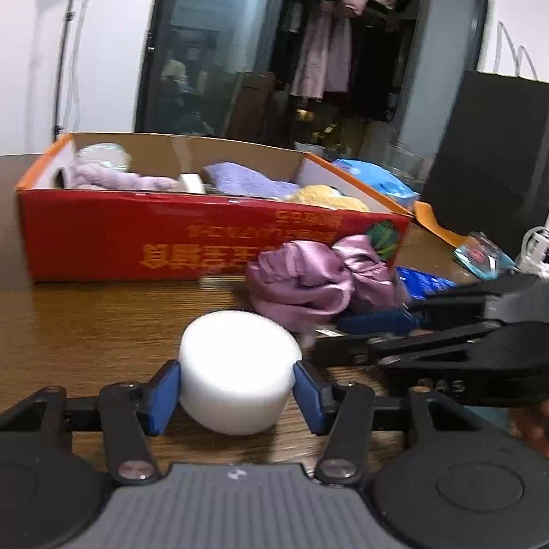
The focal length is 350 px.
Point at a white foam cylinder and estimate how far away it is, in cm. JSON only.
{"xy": [238, 371], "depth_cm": 13.9}
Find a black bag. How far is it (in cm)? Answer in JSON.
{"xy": [496, 178], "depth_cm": 44.3}
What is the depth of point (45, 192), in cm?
18.6
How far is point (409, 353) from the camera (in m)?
0.145
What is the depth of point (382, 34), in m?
2.460
